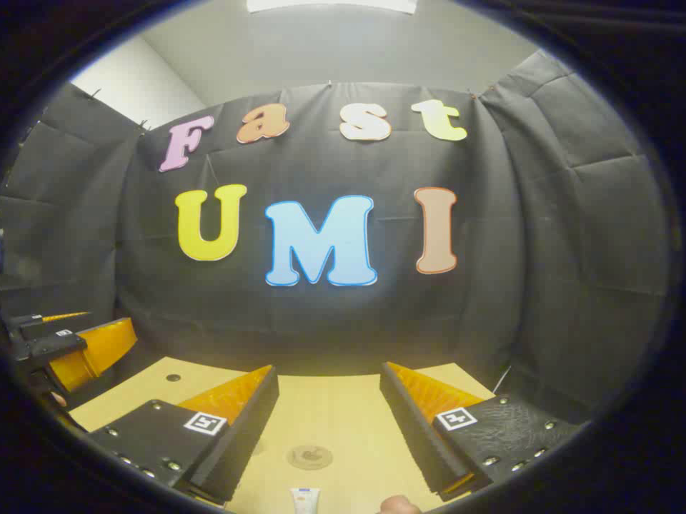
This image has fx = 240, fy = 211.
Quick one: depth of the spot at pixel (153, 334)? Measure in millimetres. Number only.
601
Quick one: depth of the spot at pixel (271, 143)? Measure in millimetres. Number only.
709
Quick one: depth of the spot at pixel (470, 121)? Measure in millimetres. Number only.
691
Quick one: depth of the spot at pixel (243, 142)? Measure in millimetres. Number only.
714
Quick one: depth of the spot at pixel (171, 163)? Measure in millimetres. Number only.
656
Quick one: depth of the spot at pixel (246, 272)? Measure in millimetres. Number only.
710
